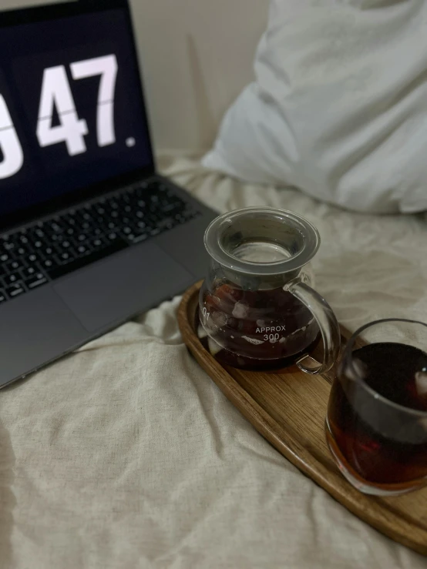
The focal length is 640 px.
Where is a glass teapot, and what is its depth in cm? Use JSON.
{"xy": [264, 292], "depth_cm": 42.5}
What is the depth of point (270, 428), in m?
0.415
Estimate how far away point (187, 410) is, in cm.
44.1
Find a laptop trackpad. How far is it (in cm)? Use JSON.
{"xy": [123, 286], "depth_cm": 53.5}
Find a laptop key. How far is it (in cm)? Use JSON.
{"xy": [88, 259], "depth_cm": 55.8}
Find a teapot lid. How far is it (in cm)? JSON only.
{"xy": [261, 241], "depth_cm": 46.3}
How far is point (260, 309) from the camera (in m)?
0.426
